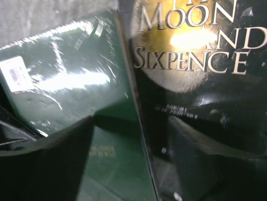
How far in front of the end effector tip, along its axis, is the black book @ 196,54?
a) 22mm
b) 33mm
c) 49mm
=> b) 33mm
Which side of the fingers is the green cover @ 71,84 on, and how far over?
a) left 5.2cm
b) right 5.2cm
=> a) left 5.2cm
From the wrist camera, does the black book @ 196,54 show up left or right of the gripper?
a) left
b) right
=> b) right
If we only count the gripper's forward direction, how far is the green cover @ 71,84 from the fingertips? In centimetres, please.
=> 2.0cm
